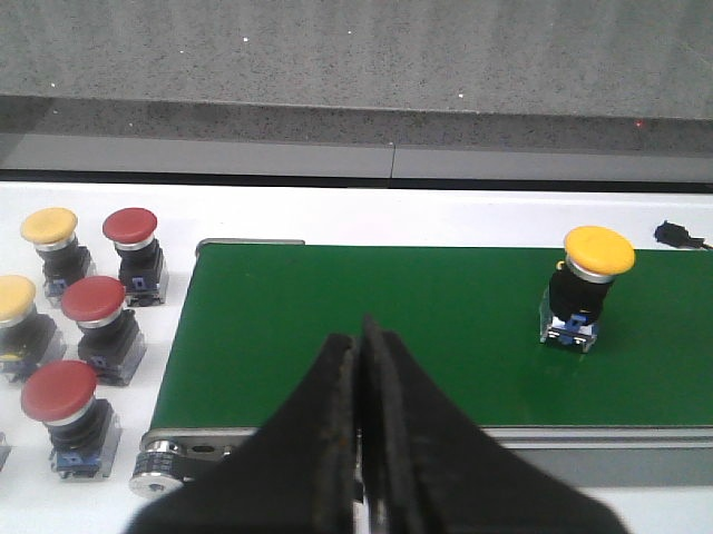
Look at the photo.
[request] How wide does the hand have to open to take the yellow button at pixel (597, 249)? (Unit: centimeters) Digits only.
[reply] 3.7
